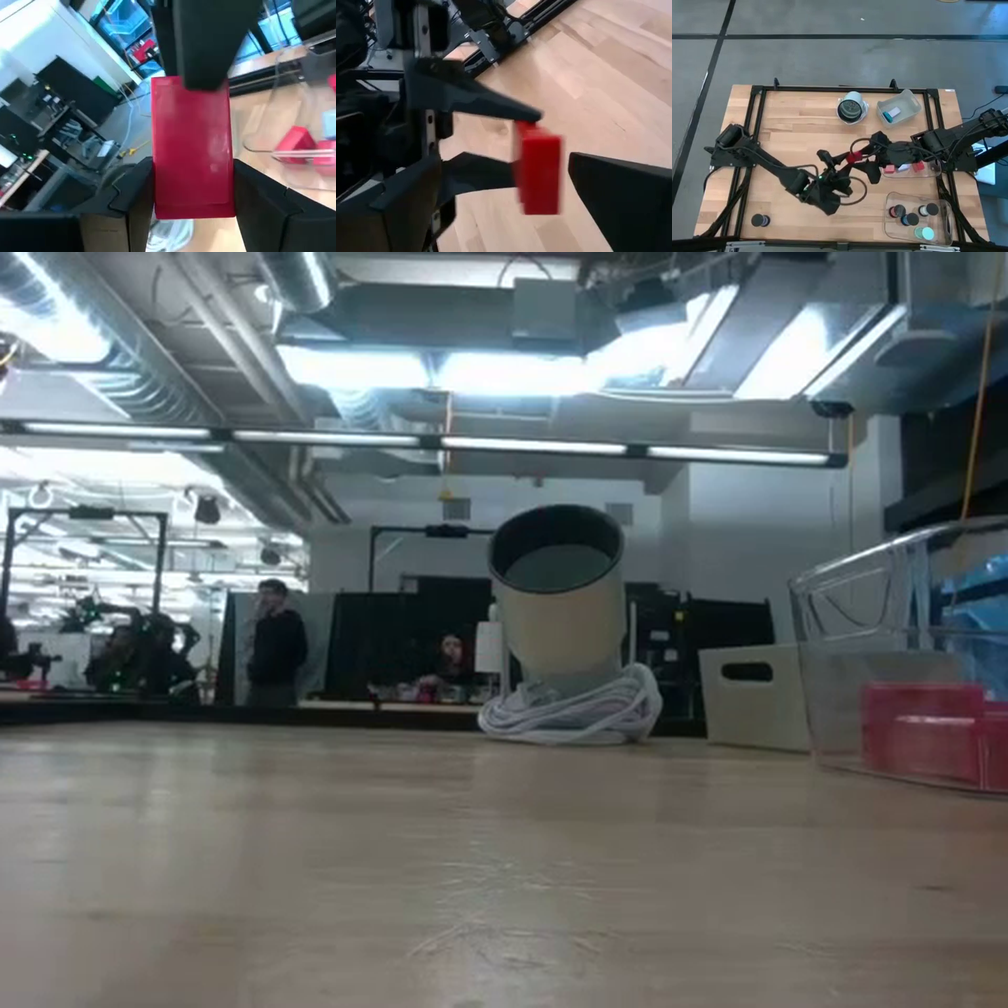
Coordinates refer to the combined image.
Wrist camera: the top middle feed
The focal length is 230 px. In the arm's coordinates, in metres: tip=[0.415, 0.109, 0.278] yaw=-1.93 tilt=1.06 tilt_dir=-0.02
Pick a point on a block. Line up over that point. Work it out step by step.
Block: pixel (540, 175)
Spot straight below the gripper: (601, 240)
Offset right in the image ≈ 0.015 m, ignoring height (the point only appears left of the landing spot because of the viewpoint)
Offset up in the image ≈ -0.008 m, ignoring height (the point only appears above the landing spot because of the viewpoint)
Image right, in the arm's axes = (cos(yaw), sin(yaw)) = (cos(-1.93), sin(-1.93)) = (-0.352, -0.936)
Image up, in the arm's axes = (-sin(yaw), cos(yaw)) = (0.936, -0.352)
Move = offset right × image right + offset up × image up = 0.015 × (-0.352, -0.936) + (-0.008) × (0.936, -0.352) = (-0.013, -0.011) m
Target = tip + move = (0.415, 0.109) + (-0.013, -0.011) = (0.402, 0.098) m
Distance to move = √((-0.013)² + (-0.011)²) = 0.017 m
Lined up to begin with (within 0.02 m)? 0.017 < 0.02, so yes
